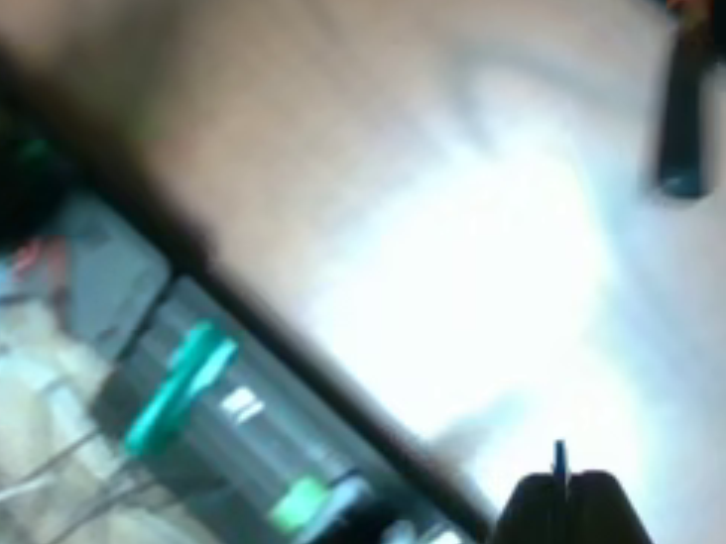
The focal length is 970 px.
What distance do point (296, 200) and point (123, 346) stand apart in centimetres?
11.5

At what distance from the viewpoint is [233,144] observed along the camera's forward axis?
49.6cm

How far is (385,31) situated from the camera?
0.445 metres

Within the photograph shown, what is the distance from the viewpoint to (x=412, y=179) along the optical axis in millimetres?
452

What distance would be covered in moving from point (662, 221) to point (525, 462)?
131 millimetres

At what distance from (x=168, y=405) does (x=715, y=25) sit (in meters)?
0.313

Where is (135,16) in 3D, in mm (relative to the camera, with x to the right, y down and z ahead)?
(-112, -130, 511)

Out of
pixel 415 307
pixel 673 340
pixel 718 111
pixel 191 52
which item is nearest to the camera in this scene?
pixel 718 111

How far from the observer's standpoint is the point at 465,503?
469 mm

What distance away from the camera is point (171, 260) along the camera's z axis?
1.634 ft

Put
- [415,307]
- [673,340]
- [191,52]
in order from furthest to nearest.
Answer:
[191,52]
[415,307]
[673,340]

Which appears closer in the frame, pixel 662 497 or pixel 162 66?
pixel 662 497

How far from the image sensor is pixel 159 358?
1.698 ft

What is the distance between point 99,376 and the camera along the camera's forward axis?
53.1 centimetres

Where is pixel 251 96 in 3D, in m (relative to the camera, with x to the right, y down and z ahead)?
(-0.052, -0.086, 0.486)

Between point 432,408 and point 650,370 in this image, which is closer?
point 650,370

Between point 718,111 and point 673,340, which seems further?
point 673,340

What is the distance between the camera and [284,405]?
1.592 feet

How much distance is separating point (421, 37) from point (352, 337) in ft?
0.487

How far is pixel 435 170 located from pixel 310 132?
2.65 inches

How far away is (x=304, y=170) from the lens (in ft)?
1.572

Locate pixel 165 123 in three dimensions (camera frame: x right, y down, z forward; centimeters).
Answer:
(-9.7, -7.6, 51.4)

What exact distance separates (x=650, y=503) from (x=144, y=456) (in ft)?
0.832
